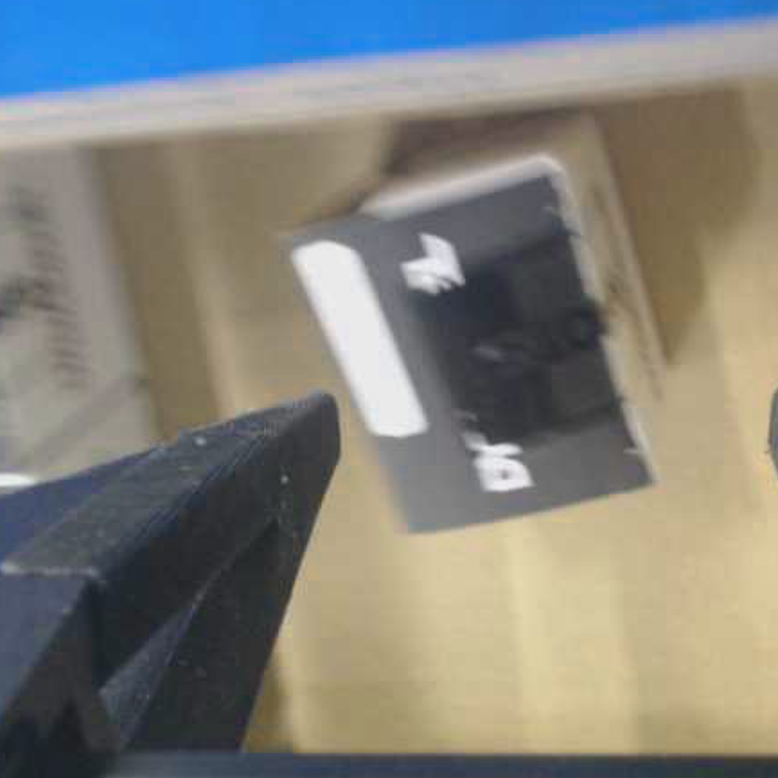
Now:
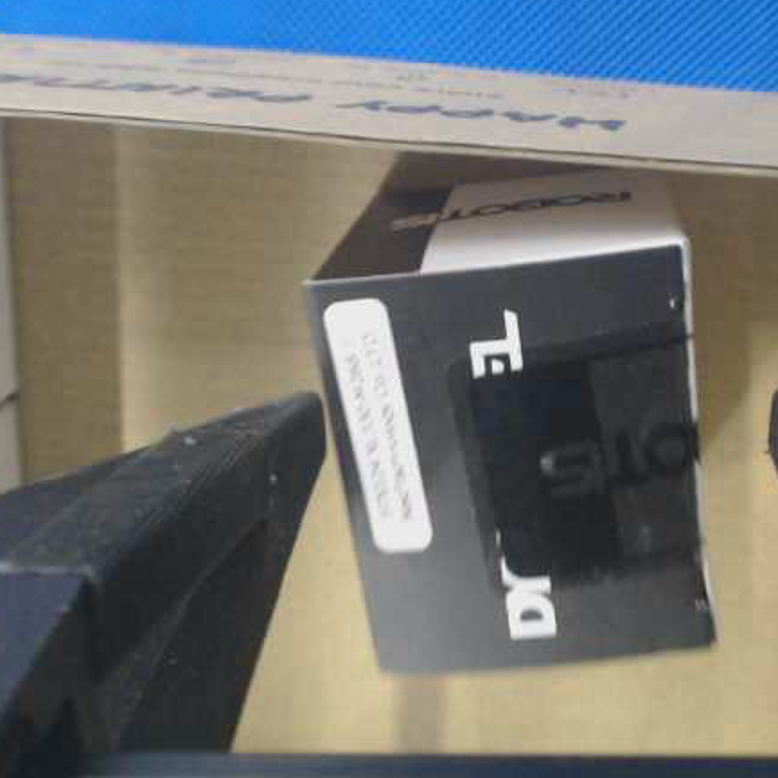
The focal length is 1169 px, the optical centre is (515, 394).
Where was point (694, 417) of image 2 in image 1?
[593, 299]
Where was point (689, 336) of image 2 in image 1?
[577, 236]
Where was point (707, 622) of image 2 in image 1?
[639, 464]
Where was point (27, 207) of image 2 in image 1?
[124, 228]
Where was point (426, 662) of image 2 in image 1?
[432, 525]
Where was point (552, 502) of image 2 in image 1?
[499, 382]
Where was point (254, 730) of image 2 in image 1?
[365, 633]
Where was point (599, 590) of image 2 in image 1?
[551, 449]
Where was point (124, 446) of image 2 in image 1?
[225, 407]
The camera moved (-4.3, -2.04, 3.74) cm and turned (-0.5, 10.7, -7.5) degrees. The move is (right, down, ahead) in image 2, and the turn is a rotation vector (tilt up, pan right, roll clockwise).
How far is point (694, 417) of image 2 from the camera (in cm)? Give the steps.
Match in image 1: (593, 299)
Lens distortion: small
Without the rotation = (593, 299) rotated by (0.5, -10.7, 7.5) degrees = (387, 285)
Parallax in x = 387 - 694 = -307 px
Pixels from centre = 387 - 515 = -128 px
Depth = (focal length * move right - pixels from centre * move ahead) / parallax = (1169 * (-4.3) - (-128) * 3.74) / (-307) = (-5026.7 - (-478.72)) / (-307) = -4547.98 / (-307) = 14.8 cm
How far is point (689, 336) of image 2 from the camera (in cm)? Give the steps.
Match in image 1: (577, 236)
Lens distortion: small
Without the rotation = (577, 236) rotated by (0.5, -10.7, 7.5) degrees = (379, 220)
Parallax in x = 379 - 689 = -310 px
Pixels from centre = 379 - 515 = -136 px
Depth = (focal length * move right - pixels from centre * move ahead) / parallax = (1169 * (-4.3) - (-136) * 3.74) / (-310) = (-5026.7 - (-508.64)) / (-310) = -4518.06 / (-310) = 14.6 cm
